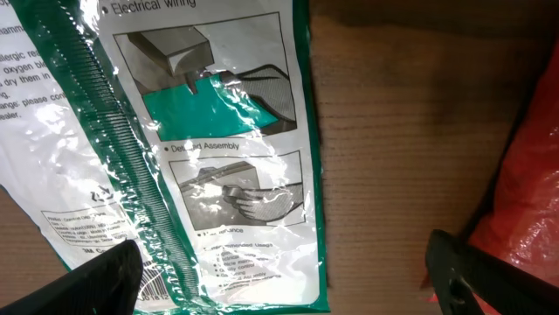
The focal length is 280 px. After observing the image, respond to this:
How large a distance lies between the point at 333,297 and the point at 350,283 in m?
0.016

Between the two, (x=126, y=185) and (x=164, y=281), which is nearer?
(x=126, y=185)

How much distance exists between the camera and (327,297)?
0.542 ft

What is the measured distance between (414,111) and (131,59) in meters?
0.104

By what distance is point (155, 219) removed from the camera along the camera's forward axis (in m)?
0.124

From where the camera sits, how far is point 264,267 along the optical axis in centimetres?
14.5

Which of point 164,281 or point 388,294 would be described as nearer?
point 164,281

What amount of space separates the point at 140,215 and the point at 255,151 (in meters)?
0.060

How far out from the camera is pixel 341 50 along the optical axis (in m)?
0.101

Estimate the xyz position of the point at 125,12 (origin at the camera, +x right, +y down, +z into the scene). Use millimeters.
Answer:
(-42, -40, 78)

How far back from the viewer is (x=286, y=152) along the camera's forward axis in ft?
0.350

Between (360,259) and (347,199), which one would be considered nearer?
(347,199)

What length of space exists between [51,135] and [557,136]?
17.8 cm

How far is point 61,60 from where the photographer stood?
0.282 ft

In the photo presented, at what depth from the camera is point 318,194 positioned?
0.123 metres

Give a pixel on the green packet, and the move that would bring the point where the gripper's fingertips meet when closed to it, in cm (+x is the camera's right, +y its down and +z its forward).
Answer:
[210, 150], offset (-2.5, -3.7, 1.0)

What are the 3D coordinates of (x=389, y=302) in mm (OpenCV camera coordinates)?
(73, 95, 183)

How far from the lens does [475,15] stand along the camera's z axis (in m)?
0.096
